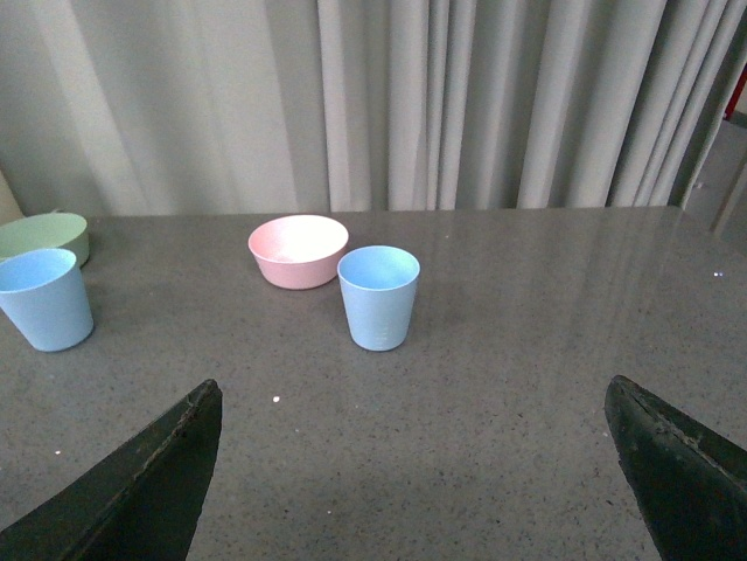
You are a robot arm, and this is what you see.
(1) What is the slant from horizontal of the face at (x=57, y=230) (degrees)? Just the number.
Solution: 39
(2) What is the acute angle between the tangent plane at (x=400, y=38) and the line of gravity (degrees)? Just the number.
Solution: 4
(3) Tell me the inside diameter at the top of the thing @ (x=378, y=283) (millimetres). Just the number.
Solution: 72
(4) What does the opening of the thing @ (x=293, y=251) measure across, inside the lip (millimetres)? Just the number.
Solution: 110
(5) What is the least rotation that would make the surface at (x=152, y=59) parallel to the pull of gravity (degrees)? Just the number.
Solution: 3
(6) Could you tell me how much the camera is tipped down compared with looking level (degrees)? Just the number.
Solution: 33
